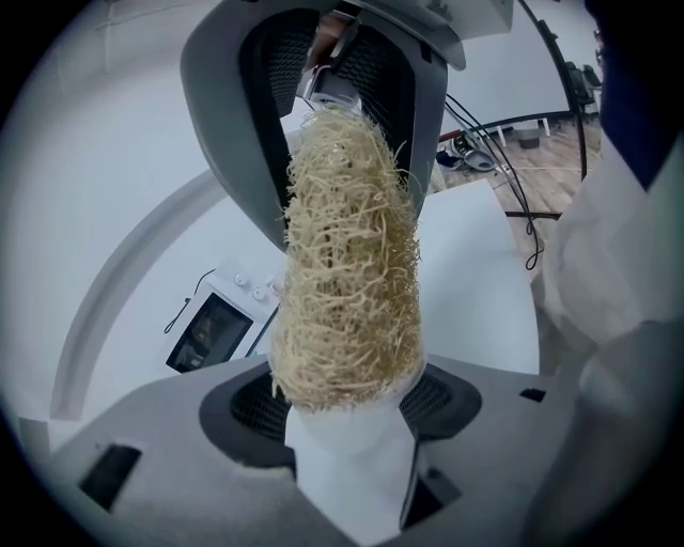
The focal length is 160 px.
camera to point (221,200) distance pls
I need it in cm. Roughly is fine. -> Looks like 82 centimetres.
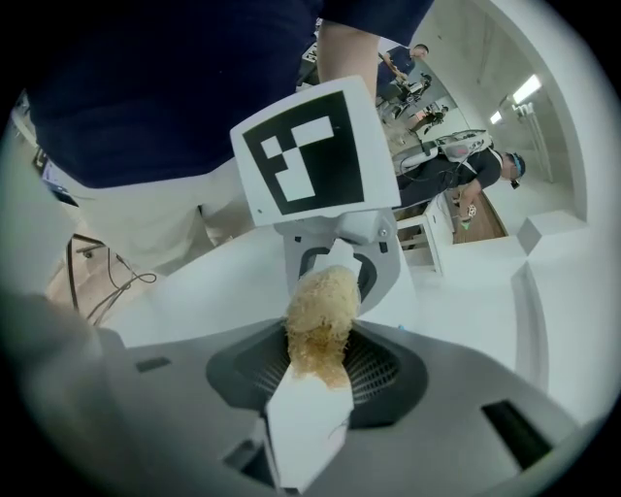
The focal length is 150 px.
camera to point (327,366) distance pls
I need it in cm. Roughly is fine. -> Looks like 9 centimetres.
